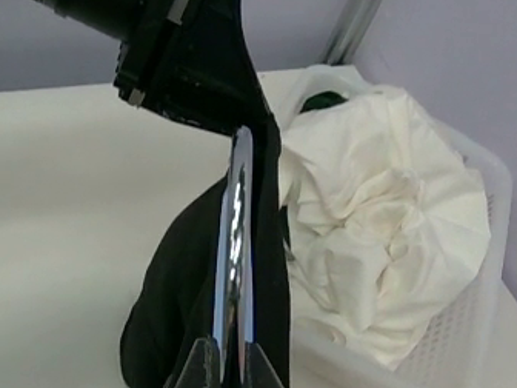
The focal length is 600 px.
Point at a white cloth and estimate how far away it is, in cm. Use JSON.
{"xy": [388, 211], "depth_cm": 58.4}
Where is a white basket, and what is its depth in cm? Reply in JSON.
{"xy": [439, 373], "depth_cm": 54.0}
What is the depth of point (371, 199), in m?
0.596
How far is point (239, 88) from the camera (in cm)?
32.7
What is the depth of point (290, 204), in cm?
61.1
